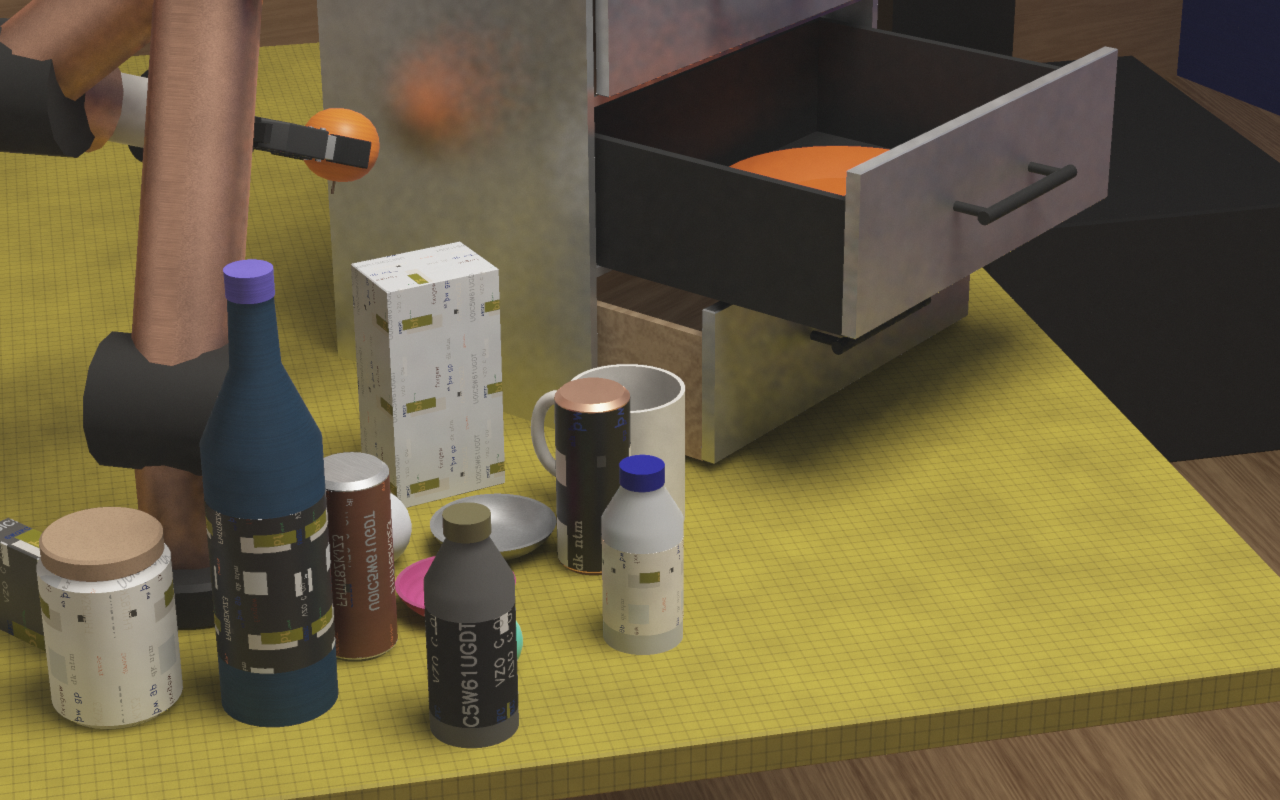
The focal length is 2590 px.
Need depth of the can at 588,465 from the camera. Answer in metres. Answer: ~1.80 meters
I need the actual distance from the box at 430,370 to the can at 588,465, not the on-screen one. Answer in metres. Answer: ~0.17 meters
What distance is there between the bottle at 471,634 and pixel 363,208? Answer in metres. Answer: ~0.61 meters
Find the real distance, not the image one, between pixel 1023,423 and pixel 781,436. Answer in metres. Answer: ~0.20 meters
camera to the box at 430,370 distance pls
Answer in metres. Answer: ~1.91 meters
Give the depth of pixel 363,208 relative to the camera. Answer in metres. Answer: ~2.12 meters
